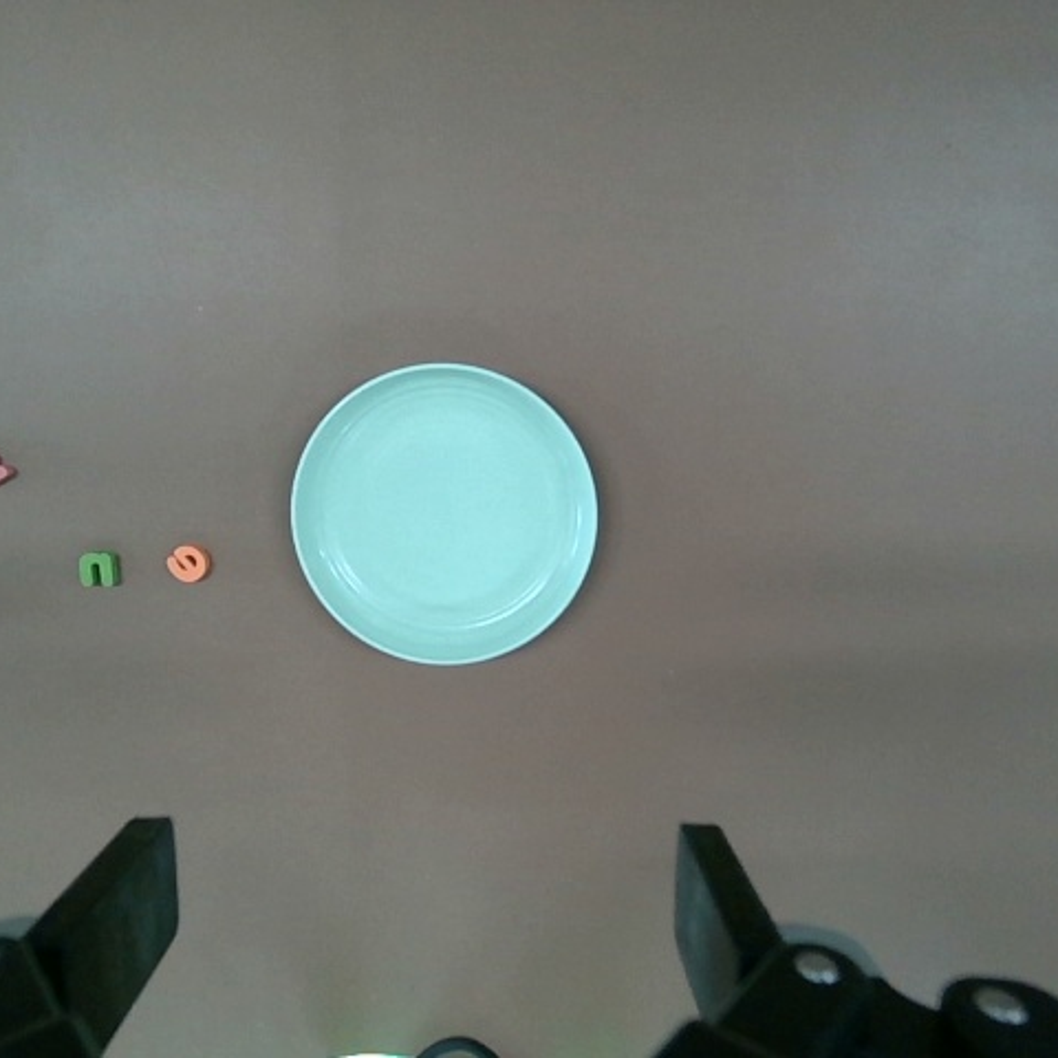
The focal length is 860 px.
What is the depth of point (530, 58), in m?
0.519
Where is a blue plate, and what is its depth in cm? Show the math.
Position in the image: (444, 505)
Edge pixels: (292, 514), (596, 514)
Span in the image = 596 − 292 = 304 px
True span ≈ 19.9 cm
Distance from the camera = focal length × true span ÷ span in the image = 860 × 19.9 ÷ 304 = 56.3 cm
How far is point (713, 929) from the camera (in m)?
0.122
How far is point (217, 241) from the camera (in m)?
0.548
